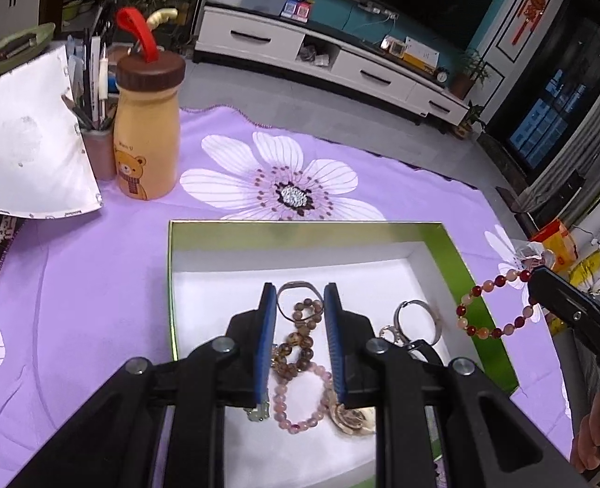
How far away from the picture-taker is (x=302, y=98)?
58.69 inches

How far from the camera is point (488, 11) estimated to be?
1291 millimetres

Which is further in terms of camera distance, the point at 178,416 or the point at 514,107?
the point at 514,107

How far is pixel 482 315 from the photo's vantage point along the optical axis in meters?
0.24

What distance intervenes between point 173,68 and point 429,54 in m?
2.23

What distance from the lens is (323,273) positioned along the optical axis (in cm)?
28.6

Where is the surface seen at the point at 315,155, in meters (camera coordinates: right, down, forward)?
(0.022, -0.129, 0.408)

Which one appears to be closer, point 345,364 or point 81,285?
point 345,364

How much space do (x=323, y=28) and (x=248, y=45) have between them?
47.8 centimetres

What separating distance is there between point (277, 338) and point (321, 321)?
0.04 metres

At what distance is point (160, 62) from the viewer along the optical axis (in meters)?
0.18

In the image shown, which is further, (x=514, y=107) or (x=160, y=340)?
(x=514, y=107)

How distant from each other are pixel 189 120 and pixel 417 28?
2.04m

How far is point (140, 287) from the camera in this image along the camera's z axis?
0.693 feet

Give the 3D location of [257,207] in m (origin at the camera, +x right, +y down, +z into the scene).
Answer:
(-0.046, -0.040, 0.311)

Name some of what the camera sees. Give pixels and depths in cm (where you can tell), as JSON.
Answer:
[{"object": "pink bead bracelet", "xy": [298, 402]}, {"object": "green box", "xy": [457, 261], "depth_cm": 27.2}, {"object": "white paper", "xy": [19, 147]}, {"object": "yellow bear bottle", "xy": [147, 127], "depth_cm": 20.3}, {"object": "silver bangle", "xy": [415, 318]}, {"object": "brown bead bracelet", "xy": [298, 342]}]

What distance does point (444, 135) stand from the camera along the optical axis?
2.05 m

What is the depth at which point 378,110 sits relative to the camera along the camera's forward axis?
1.80 meters
